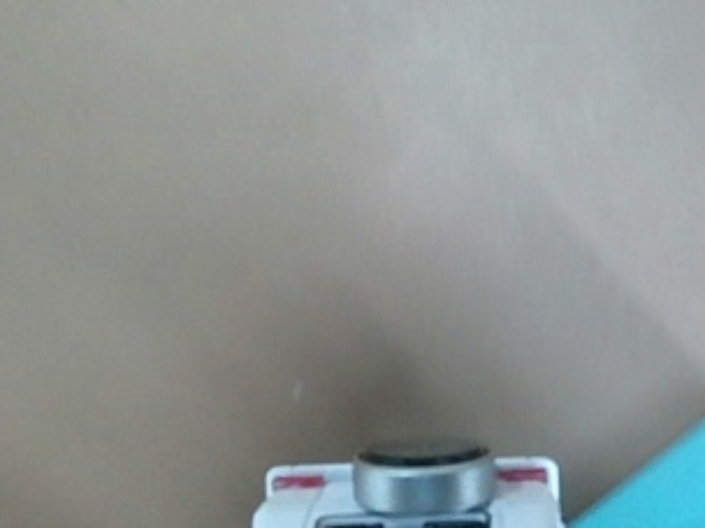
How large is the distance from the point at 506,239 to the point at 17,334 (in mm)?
195

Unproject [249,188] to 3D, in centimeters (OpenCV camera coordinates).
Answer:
(-3.8, -2.8, 35.4)

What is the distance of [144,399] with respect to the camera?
0.367 m

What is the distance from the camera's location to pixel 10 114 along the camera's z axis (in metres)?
0.362

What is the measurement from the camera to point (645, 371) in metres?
0.342

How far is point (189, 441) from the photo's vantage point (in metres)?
0.366

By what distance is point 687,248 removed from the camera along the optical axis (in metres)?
0.336

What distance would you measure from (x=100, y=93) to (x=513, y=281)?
17.0 cm

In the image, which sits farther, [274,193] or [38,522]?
[38,522]

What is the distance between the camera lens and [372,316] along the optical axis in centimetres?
35.3

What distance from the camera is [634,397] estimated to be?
0.343 metres

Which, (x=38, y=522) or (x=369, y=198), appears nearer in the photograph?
(x=369, y=198)

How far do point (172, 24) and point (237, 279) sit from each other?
9.6cm

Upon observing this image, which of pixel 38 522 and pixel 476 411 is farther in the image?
pixel 38 522

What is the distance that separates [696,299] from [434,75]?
5.22 inches

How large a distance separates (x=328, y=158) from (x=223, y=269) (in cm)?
5.9

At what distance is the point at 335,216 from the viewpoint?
1.153ft

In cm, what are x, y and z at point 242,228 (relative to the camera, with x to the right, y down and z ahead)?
(-4.1, -1.3, 35.6)

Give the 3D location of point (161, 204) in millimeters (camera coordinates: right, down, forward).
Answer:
(-71, -22, 359)

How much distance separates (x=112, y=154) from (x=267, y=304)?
0.263 feet

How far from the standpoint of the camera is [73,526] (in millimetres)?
375
